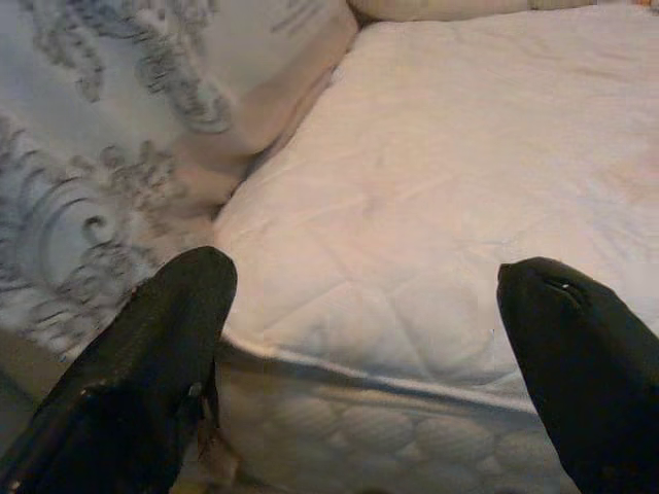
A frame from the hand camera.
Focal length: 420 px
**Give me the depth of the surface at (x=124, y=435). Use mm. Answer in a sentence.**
I'd estimate 60 millimeters.

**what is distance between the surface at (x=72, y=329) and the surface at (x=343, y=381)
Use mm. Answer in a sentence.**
My estimate is 203 millimeters.

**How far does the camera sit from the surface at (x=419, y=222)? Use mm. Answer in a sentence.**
The camera is 429 millimeters from the surface at (x=419, y=222).

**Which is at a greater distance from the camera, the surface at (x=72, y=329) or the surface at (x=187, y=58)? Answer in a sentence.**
That's the surface at (x=187, y=58).

